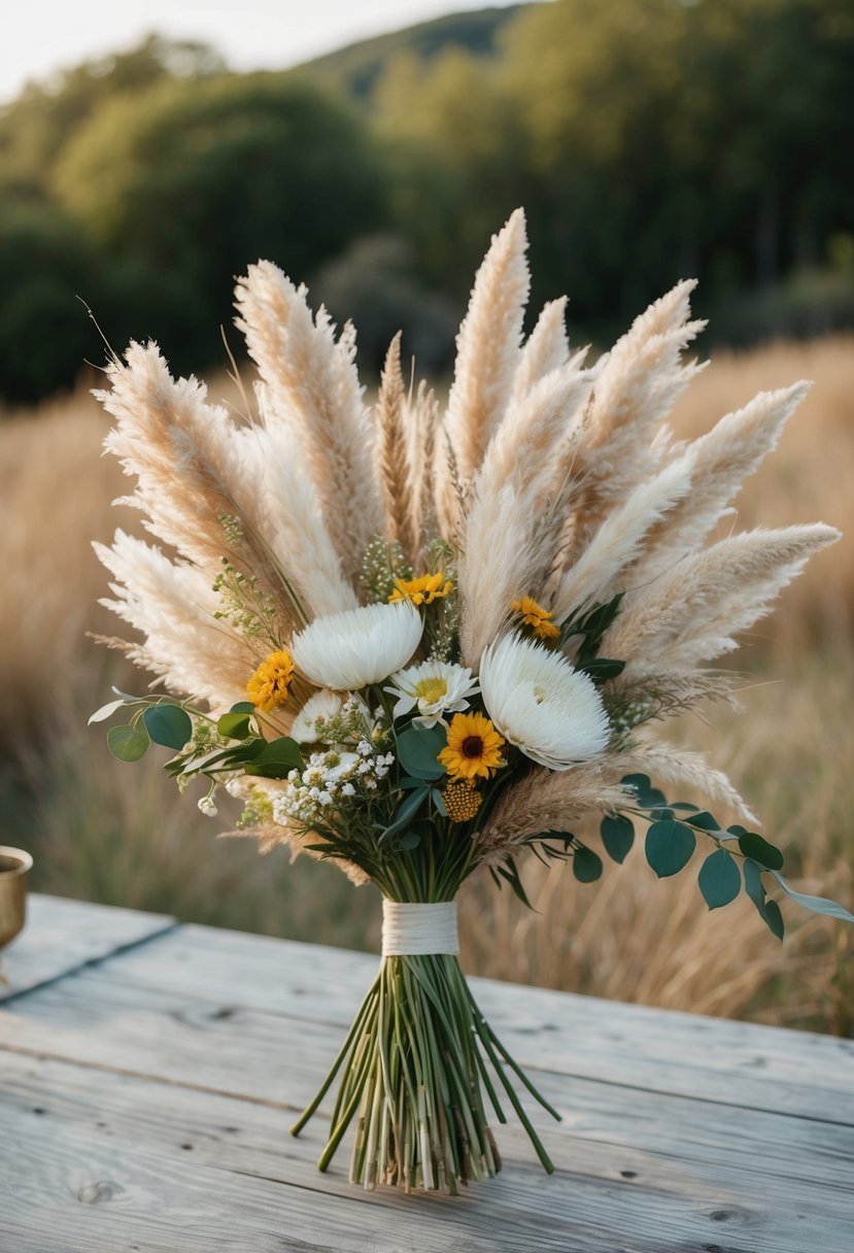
Tell me the distance between the bundled stem located at (421,1082) and the white daisy flower located at (542,703). [m] Roughly is fine. Tell me briefly.

About 0.3 metres apart.

If you measured straight from the surface at (327,362) to the white ribbon wrap located at (418,928) with a ruler, what would you get, in m? Roughly is fine. Tell me briefly.

Looks like 0.4 metres.

How far is the white daisy flower located at (542,703) from where the picture was taken, in m? Roughly is fine. Tell me briefly.

Maybe 1.1 metres.

depth from camera for the bundled stem located at (421,1082)
[m] Roughly is fine. Answer in a sentence.

The depth is 1.2 metres.

From this vantage point, how far off is the surface at (327,362), in m? Roughly is fine. Answer in a sentence.

The surface at (327,362) sits about 1.2 metres away.

Give an estimate of the distance between the surface at (371,1070) and the surface at (270,581). [m] Roughly is fine. Tell me briefly.

0.3 metres or so.

